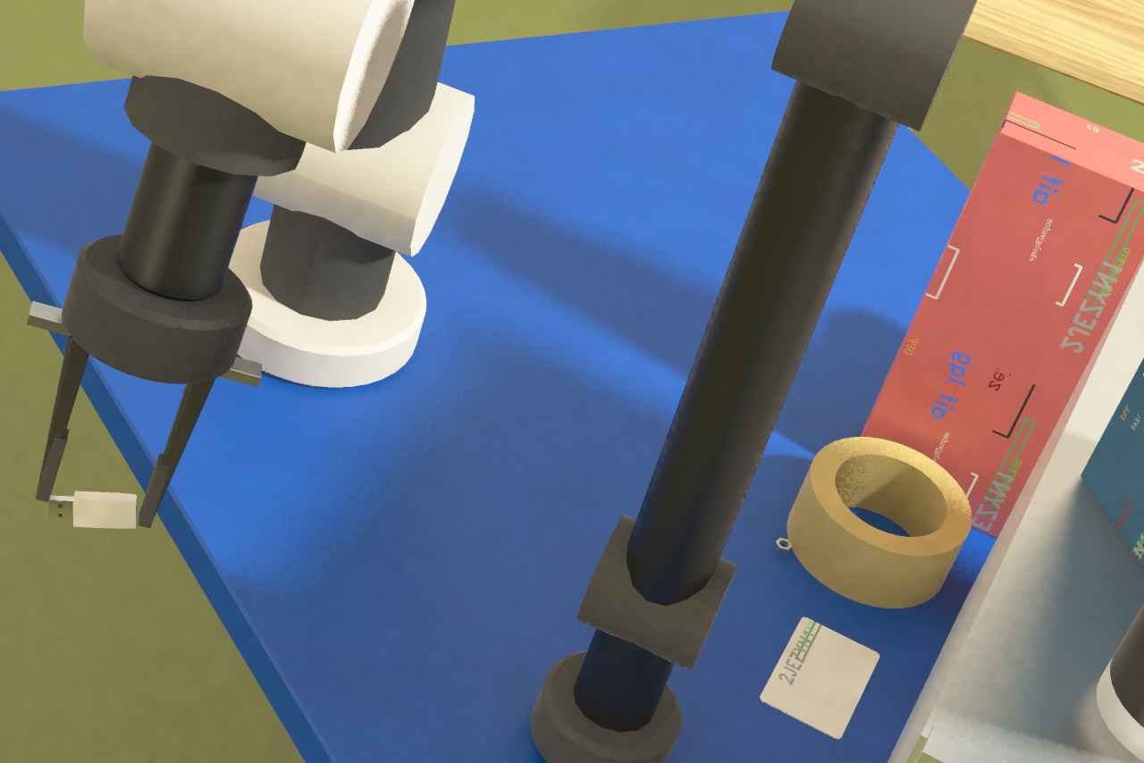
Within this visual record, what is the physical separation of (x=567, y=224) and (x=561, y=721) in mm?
522

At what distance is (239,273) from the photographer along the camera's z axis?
1.572m

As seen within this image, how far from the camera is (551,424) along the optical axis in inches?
62.75

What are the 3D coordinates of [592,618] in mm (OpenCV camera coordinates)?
(11, 128, 1301)

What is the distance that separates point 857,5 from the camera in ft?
3.248

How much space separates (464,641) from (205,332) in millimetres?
376

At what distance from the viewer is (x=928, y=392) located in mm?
1579

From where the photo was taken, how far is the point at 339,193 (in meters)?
1.479

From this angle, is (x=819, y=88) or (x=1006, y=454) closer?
(x=819, y=88)

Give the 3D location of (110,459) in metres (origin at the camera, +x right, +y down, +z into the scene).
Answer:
(-0.447, 0.076, 2.340)

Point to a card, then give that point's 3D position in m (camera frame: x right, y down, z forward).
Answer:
[820, 677], at (0.151, 0.181, 1.477)

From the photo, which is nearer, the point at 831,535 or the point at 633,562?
the point at 633,562

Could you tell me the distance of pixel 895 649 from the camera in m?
1.515

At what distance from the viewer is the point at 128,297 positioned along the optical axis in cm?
110.0

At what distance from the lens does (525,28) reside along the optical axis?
3.150 metres

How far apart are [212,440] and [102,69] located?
143.2 centimetres

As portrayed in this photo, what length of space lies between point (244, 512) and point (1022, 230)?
506 millimetres

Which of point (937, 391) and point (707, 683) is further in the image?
point (937, 391)
